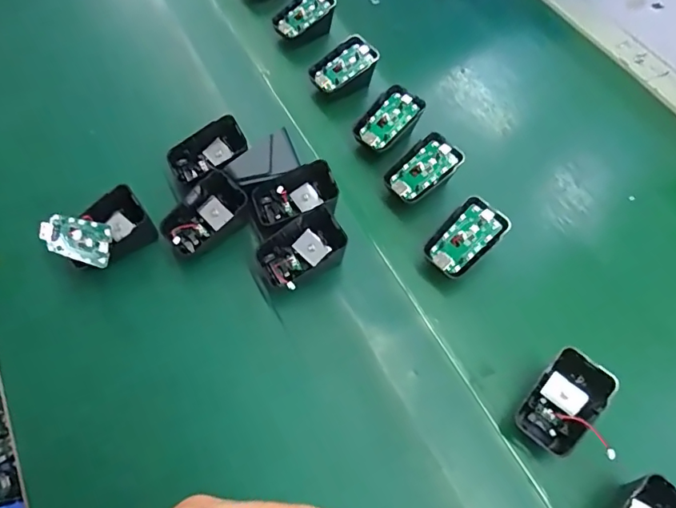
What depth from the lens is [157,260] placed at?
1.312 ft

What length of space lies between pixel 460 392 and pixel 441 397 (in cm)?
1.6

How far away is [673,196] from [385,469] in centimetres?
52.1

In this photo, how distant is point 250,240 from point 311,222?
0.057m

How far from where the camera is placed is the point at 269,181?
1.348ft

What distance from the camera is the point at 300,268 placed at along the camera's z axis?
1.268 ft

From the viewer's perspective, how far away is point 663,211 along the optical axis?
61.8 centimetres

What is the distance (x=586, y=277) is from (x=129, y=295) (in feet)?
1.987

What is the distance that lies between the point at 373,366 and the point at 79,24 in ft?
1.530

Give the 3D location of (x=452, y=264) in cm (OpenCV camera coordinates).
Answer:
(9.4, 0.9, 39.8)

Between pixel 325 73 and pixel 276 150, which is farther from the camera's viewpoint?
pixel 325 73

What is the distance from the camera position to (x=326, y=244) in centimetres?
38.5

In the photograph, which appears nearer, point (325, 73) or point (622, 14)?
point (325, 73)

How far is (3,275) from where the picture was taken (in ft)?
1.255

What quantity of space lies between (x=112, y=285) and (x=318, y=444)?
8.13 inches

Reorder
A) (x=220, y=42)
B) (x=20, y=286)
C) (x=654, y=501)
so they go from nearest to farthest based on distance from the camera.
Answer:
(x=654, y=501), (x=20, y=286), (x=220, y=42)

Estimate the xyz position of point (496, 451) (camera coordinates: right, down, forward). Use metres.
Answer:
(0.110, 0.136, 0.334)

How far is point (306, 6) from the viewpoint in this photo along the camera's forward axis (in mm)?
552

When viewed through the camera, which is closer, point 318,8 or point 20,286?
point 20,286

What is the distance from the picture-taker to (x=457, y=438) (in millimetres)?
339

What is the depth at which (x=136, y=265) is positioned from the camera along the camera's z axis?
1.304 feet

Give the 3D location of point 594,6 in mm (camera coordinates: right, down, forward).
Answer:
(350, -338, 658)

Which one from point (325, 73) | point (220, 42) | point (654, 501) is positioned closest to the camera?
point (654, 501)
